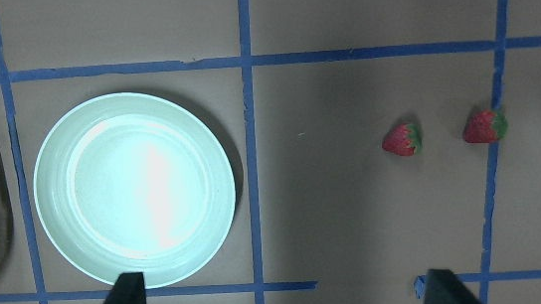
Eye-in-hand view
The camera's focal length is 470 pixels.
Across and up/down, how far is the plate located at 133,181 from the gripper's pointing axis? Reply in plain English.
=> Move 5.3 inches left and 1.4 inches down.
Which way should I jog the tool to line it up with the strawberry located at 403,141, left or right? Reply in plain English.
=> I'd say right.
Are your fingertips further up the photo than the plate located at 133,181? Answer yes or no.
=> No.
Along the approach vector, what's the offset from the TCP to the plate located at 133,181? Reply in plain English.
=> 11.9 inches from the fingertips.
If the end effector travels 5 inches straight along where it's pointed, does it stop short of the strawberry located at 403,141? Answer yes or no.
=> yes
